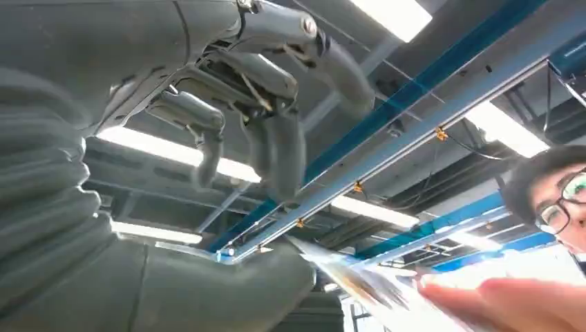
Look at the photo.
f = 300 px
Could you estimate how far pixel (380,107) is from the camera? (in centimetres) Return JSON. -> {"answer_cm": 222.3}
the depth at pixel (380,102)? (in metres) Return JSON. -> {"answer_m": 2.217}
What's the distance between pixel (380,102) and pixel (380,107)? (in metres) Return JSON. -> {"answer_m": 0.041}
